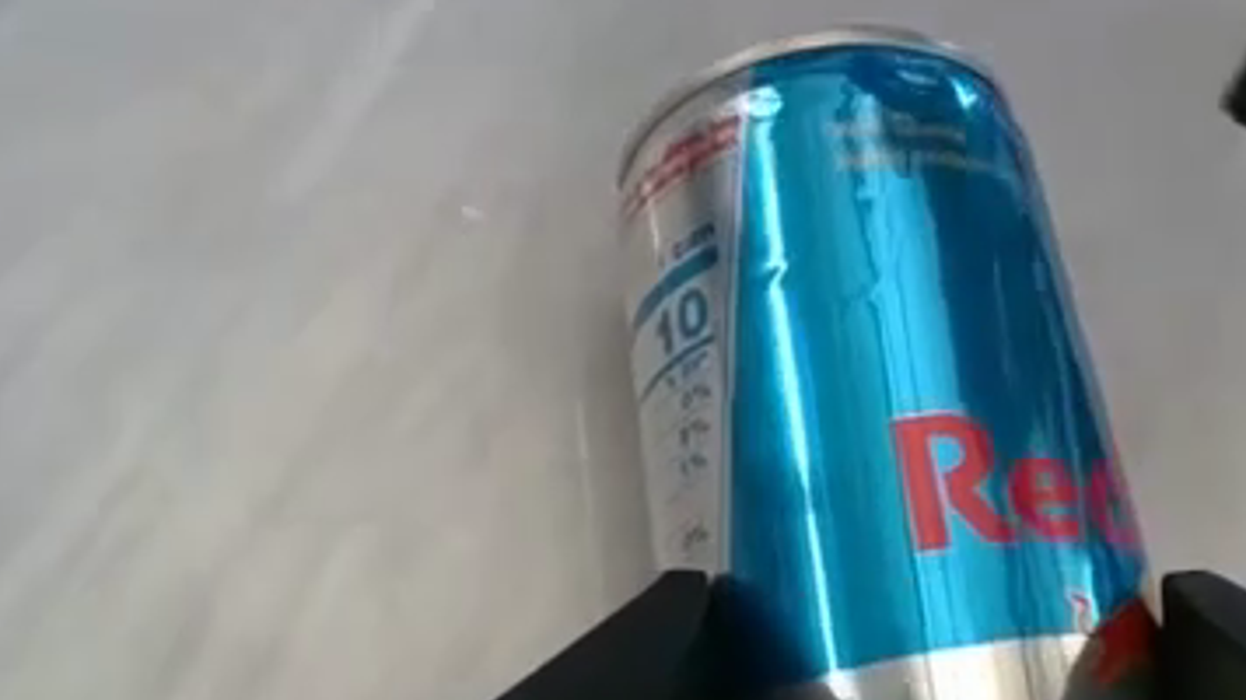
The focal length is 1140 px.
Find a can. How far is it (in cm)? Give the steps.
Pixel: (883, 467)
Endpoints: (658, 559), (1137, 526)
Size in the image = √((1137 - 658)² + (559 - 526)²) = 480 px
True size ≈ 4.9 cm
Distance = focal length · true size / size in the image = 1140 · 4.9 / 480 = 11.6 cm
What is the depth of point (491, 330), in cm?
15.6
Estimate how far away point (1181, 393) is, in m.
0.195
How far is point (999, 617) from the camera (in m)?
0.101
